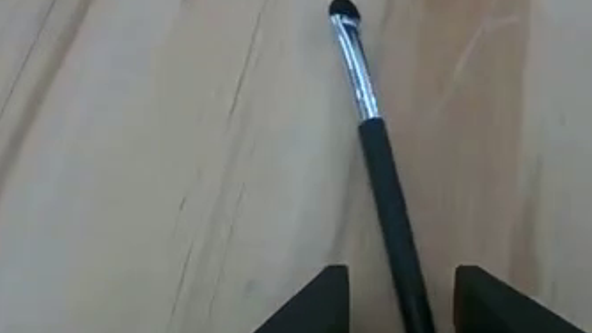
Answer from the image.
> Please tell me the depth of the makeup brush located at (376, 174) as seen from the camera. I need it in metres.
0.116 metres or so.
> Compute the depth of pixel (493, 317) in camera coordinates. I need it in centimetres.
I'd estimate 8.0 centimetres.
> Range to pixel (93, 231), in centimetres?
12.5 centimetres or so.
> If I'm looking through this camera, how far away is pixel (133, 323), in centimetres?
About 11.4 centimetres.
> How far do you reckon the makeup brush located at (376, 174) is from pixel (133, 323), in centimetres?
About 5.6 centimetres.
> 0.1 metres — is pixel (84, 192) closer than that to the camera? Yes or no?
No.
